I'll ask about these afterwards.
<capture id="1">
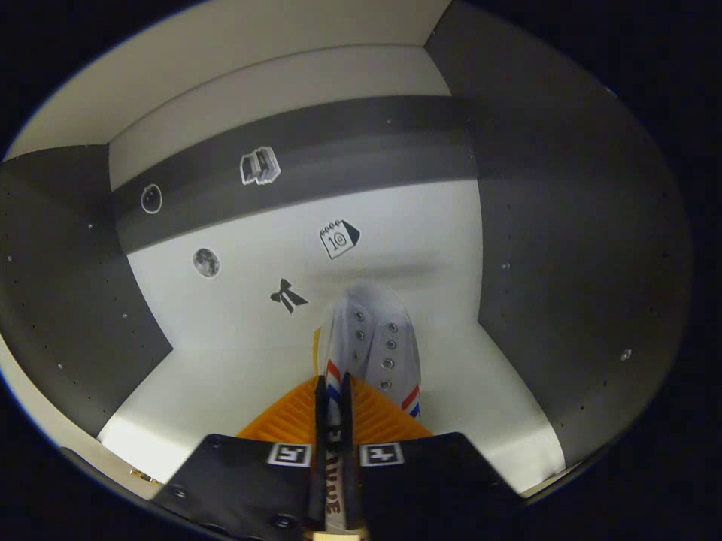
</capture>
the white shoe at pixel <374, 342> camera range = 0.16 m
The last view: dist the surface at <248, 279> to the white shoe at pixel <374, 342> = 0.17 m
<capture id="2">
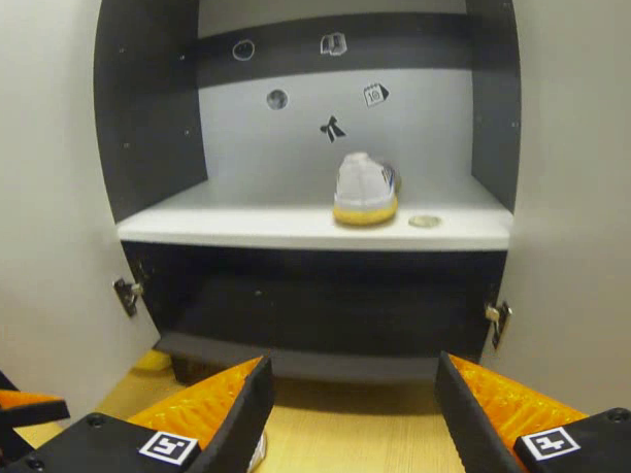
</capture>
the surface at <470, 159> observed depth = 0.49 m
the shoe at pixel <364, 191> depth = 0.28 m
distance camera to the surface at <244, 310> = 0.51 m
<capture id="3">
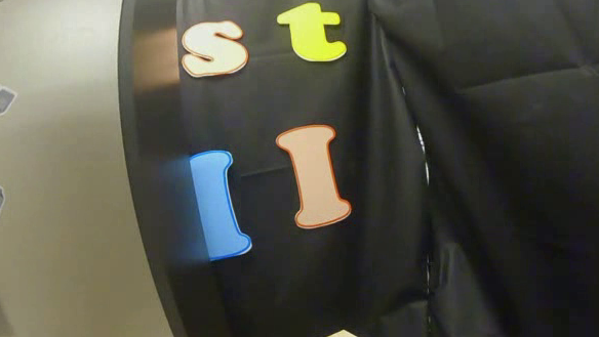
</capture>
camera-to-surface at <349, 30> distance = 0.95 m
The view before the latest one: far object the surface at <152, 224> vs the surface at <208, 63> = the surface at <208, 63>
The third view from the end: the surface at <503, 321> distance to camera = 0.23 m
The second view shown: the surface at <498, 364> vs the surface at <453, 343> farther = the surface at <453, 343>
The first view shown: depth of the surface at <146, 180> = 0.19 m
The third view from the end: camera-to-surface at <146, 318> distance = 0.25 m
